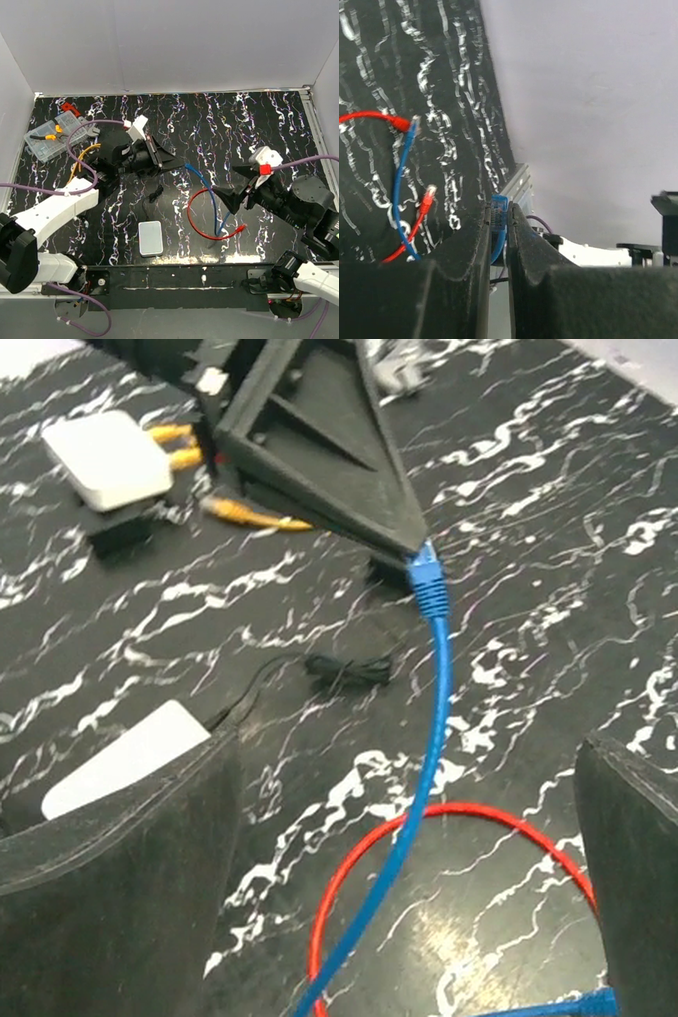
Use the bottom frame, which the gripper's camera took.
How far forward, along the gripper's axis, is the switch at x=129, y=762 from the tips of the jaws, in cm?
15 cm
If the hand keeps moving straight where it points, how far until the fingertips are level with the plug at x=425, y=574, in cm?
11 cm
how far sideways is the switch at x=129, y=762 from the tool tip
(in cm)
left: 18 cm
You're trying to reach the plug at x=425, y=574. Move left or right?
right
